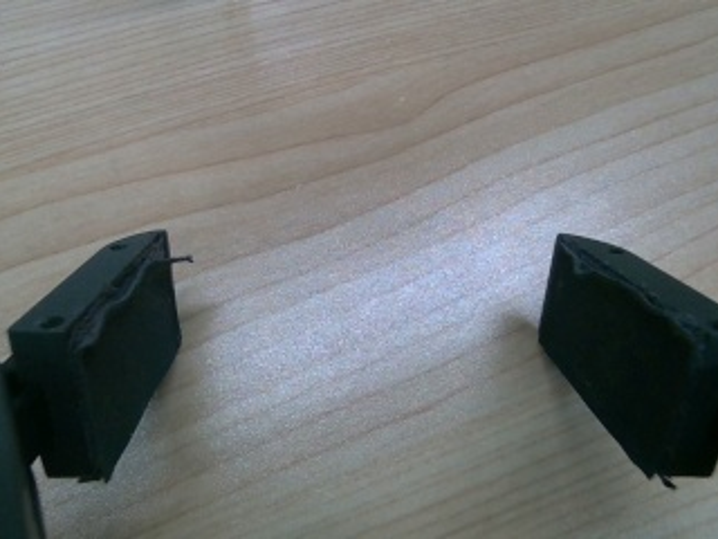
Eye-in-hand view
Question: Check whether point (x=214, y=225) lies at a greater depth than point (x=470, y=515).
a: No
b: Yes
Answer: b

Question: Less than 24 centimeters between the lens and point (x=595, y=436)?
a: No
b: Yes
Answer: b

Question: How far does the camera sit from point (x=553, y=64)?
a: 29.6 centimeters
b: 6.6 centimeters
c: 62.5 centimeters
d: 14.0 centimeters
Answer: d

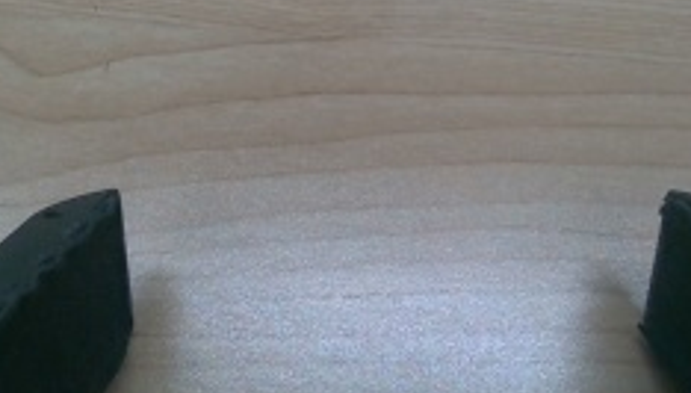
Question: Check whether point (x=556, y=338) lies at a greater depth than point (x=441, y=63).
a: Yes
b: No
Answer: b

Question: Less than 8 centimeters between the lens and point (x=98, y=16)?
a: Yes
b: No
Answer: b

Question: How far does the camera sit from point (x=574, y=175)?
a: 36.4 centimeters
b: 64.8 centimeters
c: 20.4 centimeters
d: 11.5 centimeters
Answer: d

